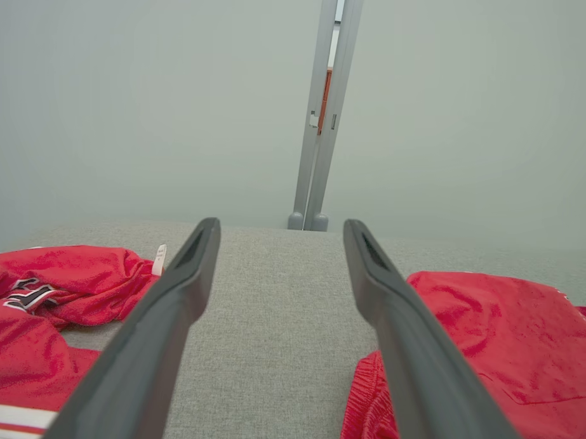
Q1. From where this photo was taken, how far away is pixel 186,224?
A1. Around 48.5 cm

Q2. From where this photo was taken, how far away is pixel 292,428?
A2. Around 23.2 cm

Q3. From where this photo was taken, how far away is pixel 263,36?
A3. Around 62.8 cm

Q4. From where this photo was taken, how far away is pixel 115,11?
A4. Around 56.8 cm

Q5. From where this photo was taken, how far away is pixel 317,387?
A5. Around 26.2 cm

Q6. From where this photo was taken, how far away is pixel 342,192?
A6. Around 82.5 cm

